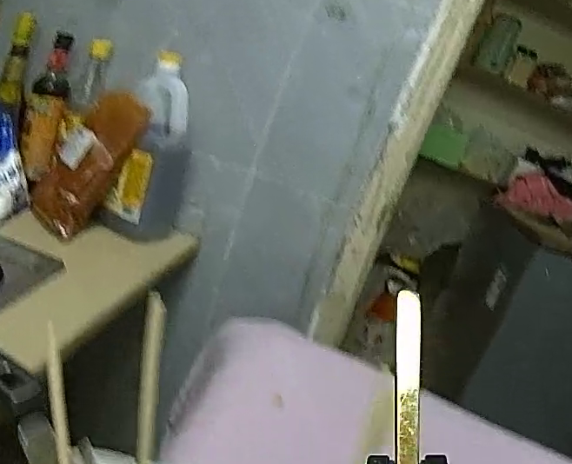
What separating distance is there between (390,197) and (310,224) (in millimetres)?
123

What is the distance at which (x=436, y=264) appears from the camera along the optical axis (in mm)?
1751

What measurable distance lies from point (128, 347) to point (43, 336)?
420mm

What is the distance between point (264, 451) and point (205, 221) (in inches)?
18.42

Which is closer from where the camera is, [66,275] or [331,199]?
[66,275]

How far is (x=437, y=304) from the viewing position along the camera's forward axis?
5.391 feet

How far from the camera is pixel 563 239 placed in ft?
3.738

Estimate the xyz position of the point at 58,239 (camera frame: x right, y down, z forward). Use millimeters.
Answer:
(-303, -2, 665)

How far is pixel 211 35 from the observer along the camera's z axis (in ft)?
2.436

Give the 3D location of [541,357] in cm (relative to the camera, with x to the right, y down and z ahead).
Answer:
(59.0, 28.2, 111.4)

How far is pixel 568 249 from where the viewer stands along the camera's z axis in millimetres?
1090

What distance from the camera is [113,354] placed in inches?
34.62

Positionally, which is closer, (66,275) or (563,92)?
(66,275)

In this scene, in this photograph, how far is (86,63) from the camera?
0.778 meters

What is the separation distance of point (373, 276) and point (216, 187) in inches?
46.50

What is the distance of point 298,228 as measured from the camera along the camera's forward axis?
78.9 cm

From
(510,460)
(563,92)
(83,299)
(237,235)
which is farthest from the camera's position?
(563,92)

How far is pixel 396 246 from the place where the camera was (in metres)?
1.989

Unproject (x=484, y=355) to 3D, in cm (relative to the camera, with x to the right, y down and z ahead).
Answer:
(45.2, 27.9, 113.6)

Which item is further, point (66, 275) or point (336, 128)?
point (336, 128)

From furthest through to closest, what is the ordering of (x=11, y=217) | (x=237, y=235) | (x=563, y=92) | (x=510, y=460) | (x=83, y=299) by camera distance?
(x=563, y=92)
(x=237, y=235)
(x=11, y=217)
(x=83, y=299)
(x=510, y=460)

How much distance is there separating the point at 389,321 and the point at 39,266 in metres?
1.325

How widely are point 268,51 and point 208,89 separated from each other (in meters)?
0.102
